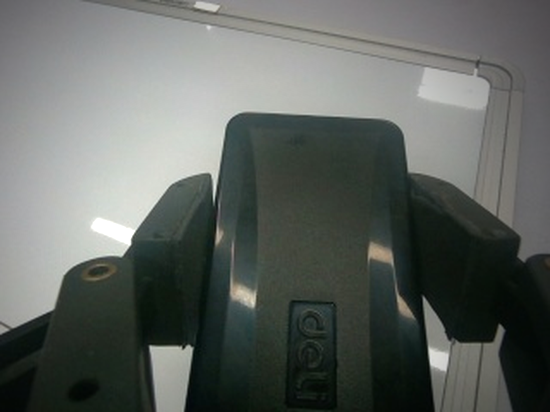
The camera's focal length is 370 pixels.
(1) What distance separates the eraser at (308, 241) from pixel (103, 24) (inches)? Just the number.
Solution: 10.1
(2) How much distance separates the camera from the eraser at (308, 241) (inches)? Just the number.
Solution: 3.4
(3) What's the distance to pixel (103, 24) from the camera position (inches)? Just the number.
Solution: 10.3
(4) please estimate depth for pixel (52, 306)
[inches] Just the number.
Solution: 6.3
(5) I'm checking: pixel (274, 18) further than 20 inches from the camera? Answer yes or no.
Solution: No
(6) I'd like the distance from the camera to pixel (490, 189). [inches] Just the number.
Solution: 6.8
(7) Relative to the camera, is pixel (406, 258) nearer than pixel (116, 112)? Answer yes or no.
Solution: Yes
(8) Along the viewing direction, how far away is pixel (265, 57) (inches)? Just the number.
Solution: 9.2
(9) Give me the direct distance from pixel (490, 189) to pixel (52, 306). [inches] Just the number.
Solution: 8.0
